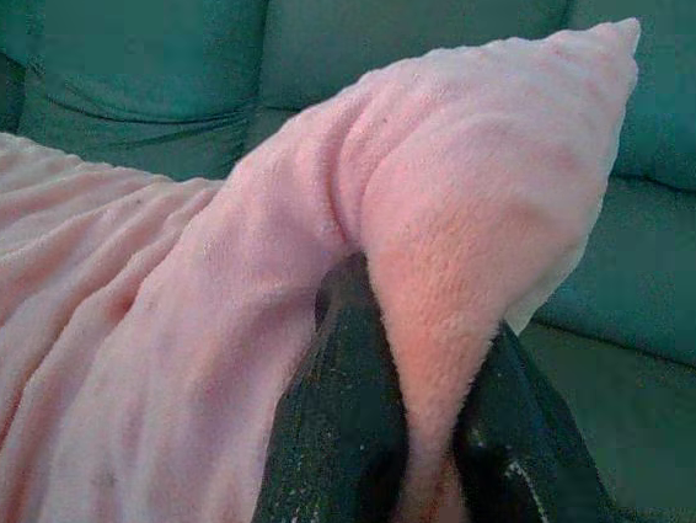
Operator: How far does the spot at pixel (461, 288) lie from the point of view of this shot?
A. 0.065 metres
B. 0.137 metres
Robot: A
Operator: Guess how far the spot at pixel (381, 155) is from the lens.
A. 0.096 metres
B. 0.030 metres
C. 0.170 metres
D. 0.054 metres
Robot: A
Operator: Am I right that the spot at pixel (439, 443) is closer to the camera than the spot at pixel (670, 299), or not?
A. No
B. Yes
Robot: B
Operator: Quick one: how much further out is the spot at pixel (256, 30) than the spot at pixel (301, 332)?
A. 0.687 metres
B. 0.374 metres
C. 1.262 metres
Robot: A
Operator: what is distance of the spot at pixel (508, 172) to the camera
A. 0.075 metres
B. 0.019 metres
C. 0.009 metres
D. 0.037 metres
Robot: A
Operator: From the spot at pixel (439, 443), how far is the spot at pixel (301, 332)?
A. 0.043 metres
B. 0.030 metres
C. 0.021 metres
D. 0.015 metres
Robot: A
